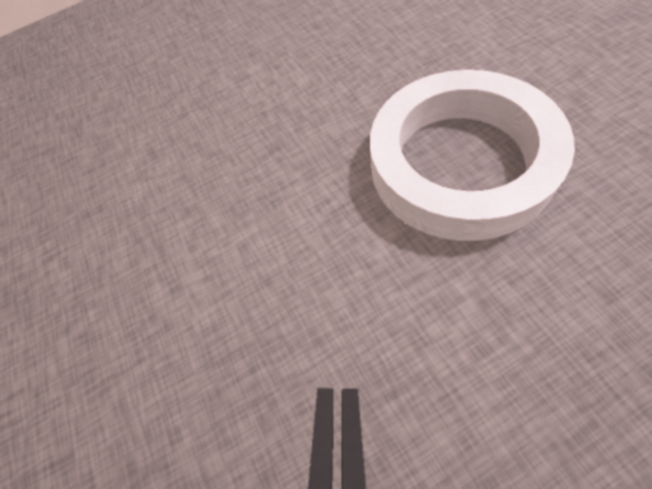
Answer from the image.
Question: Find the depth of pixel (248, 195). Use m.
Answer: About 0.248 m from the camera.

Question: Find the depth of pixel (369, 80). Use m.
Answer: About 0.280 m from the camera.

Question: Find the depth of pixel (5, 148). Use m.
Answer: About 0.305 m from the camera.

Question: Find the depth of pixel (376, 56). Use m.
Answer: About 0.292 m from the camera.

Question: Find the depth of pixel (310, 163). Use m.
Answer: About 0.253 m from the camera.

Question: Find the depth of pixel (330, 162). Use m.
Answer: About 0.251 m from the camera.

